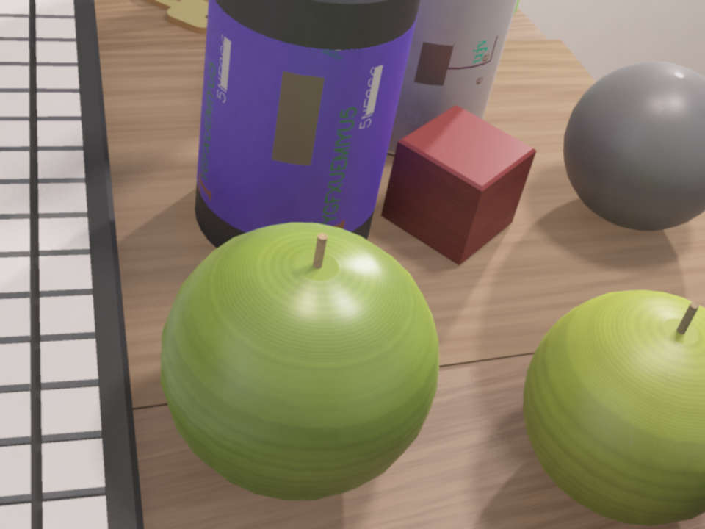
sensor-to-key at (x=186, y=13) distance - 48.8 cm
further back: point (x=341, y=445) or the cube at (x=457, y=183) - the cube at (x=457, y=183)
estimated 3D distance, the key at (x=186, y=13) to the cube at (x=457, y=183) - 19.1 cm
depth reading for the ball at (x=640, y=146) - 37.6 cm
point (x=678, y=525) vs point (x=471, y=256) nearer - point (x=678, y=525)
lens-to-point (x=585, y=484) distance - 28.5 cm
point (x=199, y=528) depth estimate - 28.8 cm
